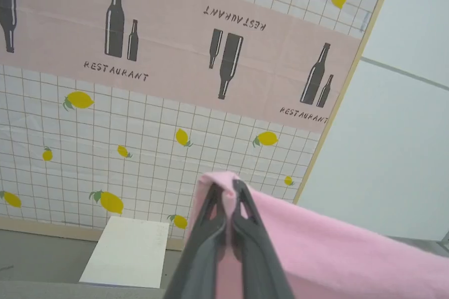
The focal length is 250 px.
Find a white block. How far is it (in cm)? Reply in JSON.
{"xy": [125, 254], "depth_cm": 77.5}
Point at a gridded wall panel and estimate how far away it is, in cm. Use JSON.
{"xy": [51, 129], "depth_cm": 73.9}
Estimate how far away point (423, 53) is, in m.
0.92
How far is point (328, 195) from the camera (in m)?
1.18
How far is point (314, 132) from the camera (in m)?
0.83
